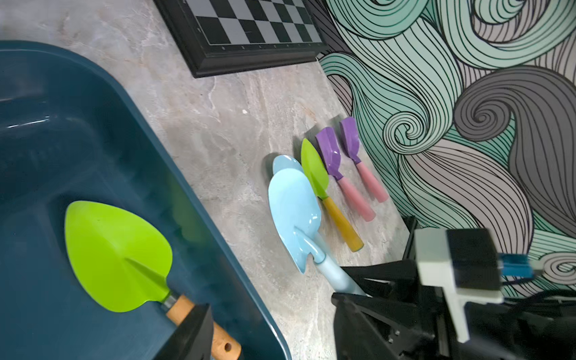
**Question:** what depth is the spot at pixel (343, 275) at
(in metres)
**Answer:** 0.245

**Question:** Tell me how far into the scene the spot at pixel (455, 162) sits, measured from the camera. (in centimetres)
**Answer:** 59.5

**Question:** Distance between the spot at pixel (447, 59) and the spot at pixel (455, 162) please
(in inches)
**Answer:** 9.0

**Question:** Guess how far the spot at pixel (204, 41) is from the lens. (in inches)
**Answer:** 11.8

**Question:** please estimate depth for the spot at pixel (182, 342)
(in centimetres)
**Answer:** 6.9

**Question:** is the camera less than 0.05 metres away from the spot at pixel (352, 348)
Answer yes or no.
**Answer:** No.

